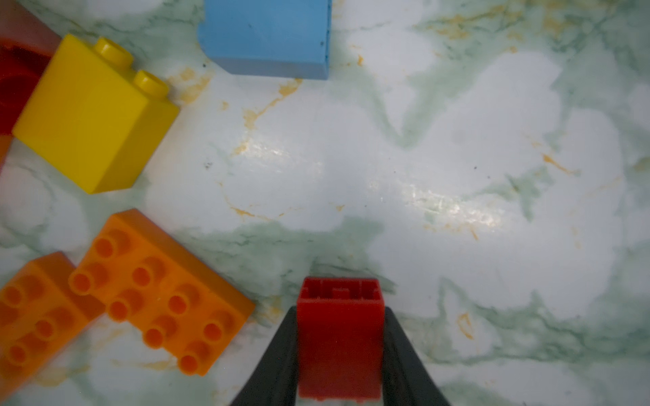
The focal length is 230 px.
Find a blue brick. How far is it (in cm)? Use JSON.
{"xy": [260, 37], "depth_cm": 6.9}
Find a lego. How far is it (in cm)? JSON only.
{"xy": [156, 288], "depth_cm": 8.6}
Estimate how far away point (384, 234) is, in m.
0.092
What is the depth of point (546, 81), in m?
0.084
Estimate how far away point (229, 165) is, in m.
0.090
